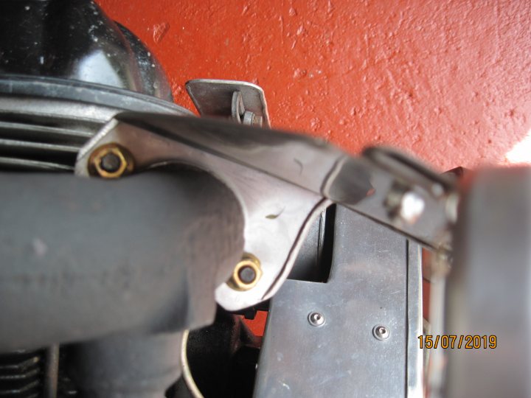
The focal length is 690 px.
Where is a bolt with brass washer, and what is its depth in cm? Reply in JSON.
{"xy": [110, 161], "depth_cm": 27.0}
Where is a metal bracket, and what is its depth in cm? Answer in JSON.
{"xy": [282, 184], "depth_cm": 28.1}
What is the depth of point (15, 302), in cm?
20.0
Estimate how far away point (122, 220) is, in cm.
21.6
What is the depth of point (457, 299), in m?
0.183
